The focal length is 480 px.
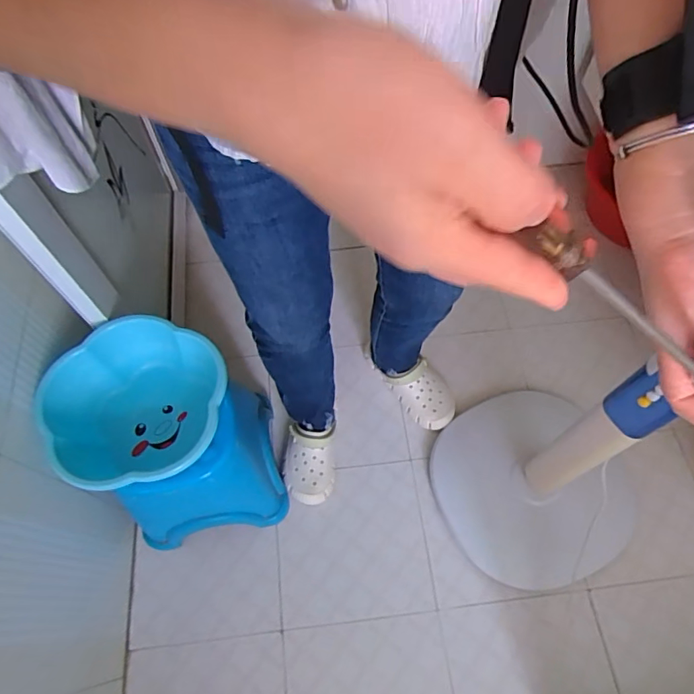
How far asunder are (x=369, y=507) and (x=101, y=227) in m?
0.718

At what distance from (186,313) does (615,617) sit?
3.698 ft

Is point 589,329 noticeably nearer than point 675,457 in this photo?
No

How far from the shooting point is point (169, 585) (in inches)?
35.39

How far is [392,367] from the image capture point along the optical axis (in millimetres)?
1010

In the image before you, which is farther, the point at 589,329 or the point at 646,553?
the point at 589,329

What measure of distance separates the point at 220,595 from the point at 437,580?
0.422 meters

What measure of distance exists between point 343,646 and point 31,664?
50.0 cm

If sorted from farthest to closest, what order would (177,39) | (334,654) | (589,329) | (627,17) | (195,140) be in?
(589,329), (334,654), (195,140), (627,17), (177,39)

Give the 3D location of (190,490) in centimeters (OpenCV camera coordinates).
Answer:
(-24.7, 23.0, 74.4)

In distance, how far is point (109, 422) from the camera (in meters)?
0.746

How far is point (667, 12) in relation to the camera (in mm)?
267

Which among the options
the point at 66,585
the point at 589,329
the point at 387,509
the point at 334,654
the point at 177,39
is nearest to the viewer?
the point at 177,39

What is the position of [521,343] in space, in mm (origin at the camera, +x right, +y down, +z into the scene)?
(429, -3, 1174)

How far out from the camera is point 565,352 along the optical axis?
1.141 meters

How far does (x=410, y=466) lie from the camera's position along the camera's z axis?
1.018 metres

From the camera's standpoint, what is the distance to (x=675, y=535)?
0.940 meters

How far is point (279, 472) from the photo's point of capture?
0.980 meters

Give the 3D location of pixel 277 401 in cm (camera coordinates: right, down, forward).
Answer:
(-16.0, 13.0, 109.4)

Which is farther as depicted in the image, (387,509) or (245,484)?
(387,509)

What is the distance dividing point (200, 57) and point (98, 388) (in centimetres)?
72.2

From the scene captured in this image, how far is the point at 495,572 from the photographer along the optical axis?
2.885 feet

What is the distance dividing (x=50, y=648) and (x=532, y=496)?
85.3cm
